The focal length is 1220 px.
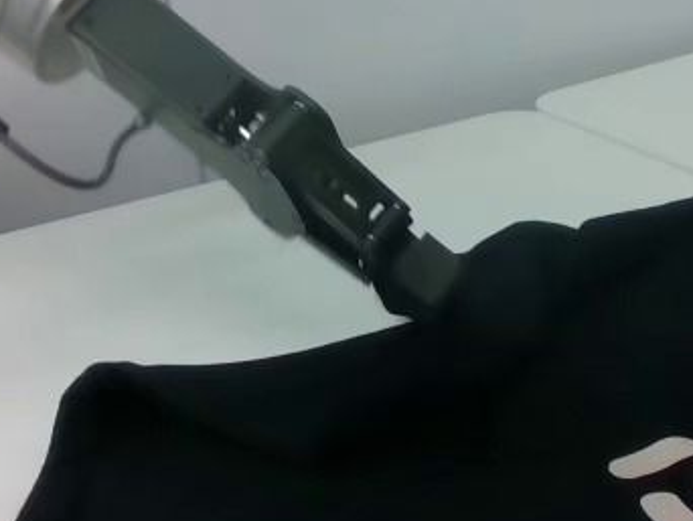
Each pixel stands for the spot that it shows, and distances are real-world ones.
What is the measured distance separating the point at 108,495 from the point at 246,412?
0.059 metres

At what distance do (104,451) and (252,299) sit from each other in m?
0.151

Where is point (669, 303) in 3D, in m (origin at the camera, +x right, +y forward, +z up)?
(0.138, 0.514, -0.018)

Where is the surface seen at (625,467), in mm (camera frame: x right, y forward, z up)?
(94, 410, -70)

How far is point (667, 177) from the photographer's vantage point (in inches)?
26.23

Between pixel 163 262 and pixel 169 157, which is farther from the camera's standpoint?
pixel 169 157

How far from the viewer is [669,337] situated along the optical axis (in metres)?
0.487

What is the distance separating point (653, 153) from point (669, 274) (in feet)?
0.605

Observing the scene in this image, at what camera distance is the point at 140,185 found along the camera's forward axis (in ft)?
2.668

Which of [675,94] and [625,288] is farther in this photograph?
[675,94]

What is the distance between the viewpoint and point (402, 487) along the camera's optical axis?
1.374 ft

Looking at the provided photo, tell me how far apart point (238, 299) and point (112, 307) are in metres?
0.063

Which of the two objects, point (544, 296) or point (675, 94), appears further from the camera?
point (675, 94)

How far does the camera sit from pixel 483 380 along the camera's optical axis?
47.7cm

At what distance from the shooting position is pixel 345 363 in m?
0.497

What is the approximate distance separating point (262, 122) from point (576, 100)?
442mm

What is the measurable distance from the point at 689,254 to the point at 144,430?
0.255 metres

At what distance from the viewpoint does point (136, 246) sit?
692mm

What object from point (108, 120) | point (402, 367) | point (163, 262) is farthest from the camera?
point (108, 120)

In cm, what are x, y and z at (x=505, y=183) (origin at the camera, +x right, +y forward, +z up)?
(9.1, 69.6, 4.4)

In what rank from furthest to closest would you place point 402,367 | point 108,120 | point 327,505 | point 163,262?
point 108,120 → point 163,262 → point 402,367 → point 327,505

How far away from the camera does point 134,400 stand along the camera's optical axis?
48.0 centimetres

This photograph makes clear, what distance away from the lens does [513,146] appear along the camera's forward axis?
0.755 meters
